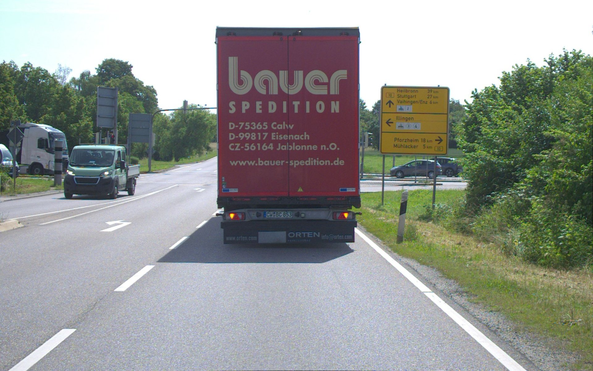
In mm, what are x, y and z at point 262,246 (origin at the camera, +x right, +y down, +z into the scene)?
(-580, 1165, 19165)

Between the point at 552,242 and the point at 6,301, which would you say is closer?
the point at 6,301

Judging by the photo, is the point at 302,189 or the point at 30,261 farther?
the point at 302,189

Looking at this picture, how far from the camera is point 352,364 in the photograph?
8137 millimetres

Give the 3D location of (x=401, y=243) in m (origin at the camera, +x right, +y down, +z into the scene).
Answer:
(2.02, 1.16, 20.09)

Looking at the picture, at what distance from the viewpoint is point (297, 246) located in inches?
759

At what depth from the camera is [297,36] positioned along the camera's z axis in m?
18.4

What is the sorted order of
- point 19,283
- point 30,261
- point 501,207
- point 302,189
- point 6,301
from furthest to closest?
point 501,207, point 302,189, point 30,261, point 19,283, point 6,301

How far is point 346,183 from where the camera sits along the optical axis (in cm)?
1854

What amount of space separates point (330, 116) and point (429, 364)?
421 inches

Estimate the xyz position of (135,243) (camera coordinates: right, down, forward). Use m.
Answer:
(-2.92, 1.13, 19.37)

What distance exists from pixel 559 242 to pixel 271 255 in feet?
17.4

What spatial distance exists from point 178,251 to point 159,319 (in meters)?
7.86

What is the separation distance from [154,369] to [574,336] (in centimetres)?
397

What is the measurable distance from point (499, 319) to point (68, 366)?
4706 millimetres

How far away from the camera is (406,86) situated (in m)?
39.1

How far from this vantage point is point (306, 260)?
16.7 metres

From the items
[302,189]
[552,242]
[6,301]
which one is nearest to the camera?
[6,301]

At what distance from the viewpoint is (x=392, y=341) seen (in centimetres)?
919

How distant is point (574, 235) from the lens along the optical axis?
60.3ft

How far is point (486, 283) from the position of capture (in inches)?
529

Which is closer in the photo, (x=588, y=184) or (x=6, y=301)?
(x=6, y=301)

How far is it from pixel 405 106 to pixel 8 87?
124 feet
